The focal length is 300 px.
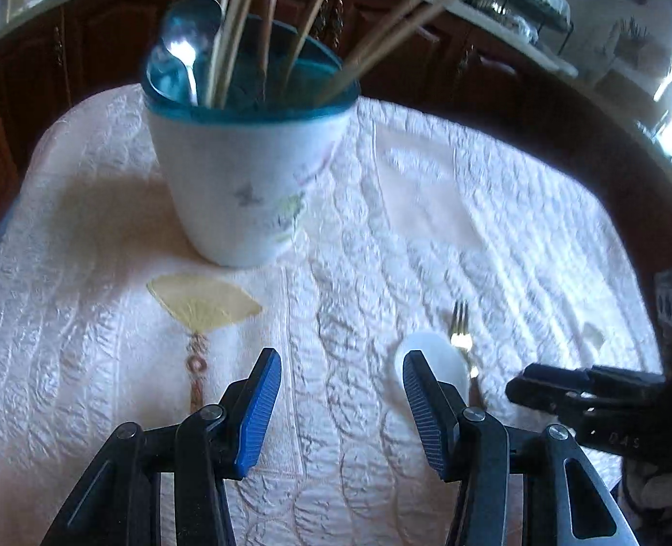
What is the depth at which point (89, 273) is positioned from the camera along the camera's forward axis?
0.150 meters

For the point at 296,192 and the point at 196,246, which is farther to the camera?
the point at 196,246

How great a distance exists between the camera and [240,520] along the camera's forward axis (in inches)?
3.96

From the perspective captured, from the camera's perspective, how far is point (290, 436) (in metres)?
0.135

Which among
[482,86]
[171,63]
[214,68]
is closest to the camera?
[171,63]

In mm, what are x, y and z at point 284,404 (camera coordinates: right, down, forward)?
(-28, 69, 145)

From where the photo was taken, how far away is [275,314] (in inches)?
6.94

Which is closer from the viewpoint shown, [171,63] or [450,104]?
[171,63]

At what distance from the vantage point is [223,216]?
146 millimetres

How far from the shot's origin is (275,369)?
0.113m

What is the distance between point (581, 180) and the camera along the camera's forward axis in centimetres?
66.6

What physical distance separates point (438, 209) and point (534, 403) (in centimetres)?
19.6

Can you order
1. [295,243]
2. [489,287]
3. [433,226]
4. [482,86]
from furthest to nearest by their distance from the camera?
1. [482,86]
2. [433,226]
3. [489,287]
4. [295,243]

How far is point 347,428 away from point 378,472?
0.031 m

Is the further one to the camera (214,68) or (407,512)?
(214,68)

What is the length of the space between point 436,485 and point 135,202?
0.924ft

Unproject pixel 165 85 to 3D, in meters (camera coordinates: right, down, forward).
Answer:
(-0.094, -0.105, 0.120)

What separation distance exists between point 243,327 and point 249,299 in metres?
0.020

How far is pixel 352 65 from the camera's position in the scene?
0.437 feet

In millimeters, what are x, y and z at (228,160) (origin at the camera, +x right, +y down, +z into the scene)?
(-45, -48, 115)

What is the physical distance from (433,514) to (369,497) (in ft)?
0.137

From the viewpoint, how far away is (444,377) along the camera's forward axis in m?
0.176

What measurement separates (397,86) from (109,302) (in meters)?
0.896
